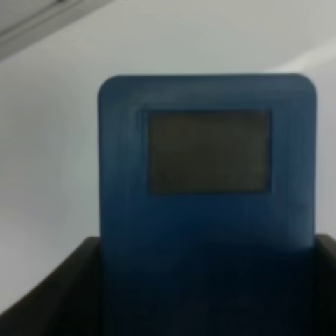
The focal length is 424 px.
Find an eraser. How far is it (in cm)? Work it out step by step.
Position in the image: (206, 175)
Opposite edges: (100, 205), (314, 205)
Size in pixels = 314 − 100 = 214 px
Actual size ≈ 5.1 cm
Distance from the camera = focal length × actual size ÷ size in pixels = 424 × 5.1 ÷ 214 = 10.1 cm
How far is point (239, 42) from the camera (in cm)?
30.1
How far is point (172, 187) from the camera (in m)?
0.103
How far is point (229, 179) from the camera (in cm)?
10.2
